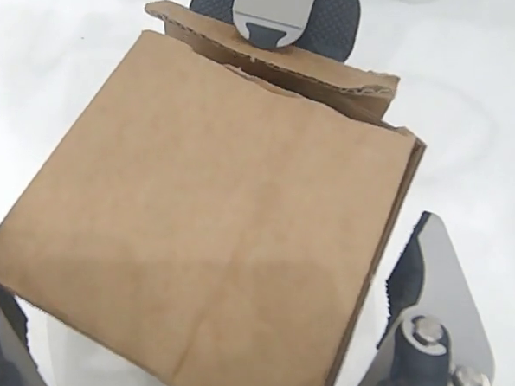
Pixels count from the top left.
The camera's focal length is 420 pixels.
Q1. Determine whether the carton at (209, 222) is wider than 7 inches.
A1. no

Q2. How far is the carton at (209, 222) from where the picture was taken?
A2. It's about 0.097 meters away.

